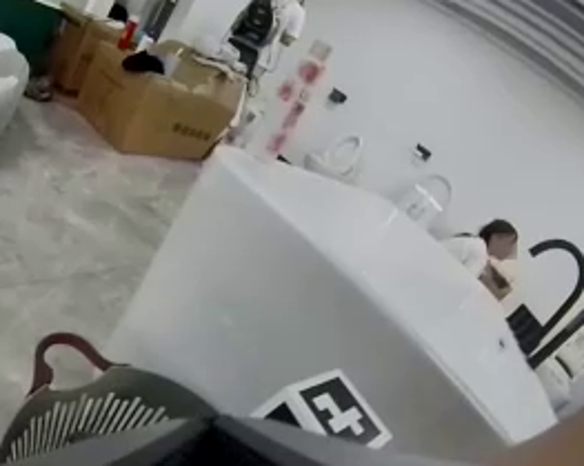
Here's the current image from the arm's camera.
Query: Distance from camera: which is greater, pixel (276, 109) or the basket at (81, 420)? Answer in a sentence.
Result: That's pixel (276, 109).
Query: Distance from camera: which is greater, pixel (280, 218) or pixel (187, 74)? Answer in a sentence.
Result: That's pixel (187, 74).
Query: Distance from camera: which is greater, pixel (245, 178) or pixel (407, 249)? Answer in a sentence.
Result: That's pixel (407, 249).
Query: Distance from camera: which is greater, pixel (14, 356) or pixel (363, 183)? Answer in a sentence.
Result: That's pixel (363, 183).
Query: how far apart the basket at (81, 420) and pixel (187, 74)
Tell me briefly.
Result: Best guess: 180.9 cm.
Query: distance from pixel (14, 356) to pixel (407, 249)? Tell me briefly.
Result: Close to 151.6 cm.
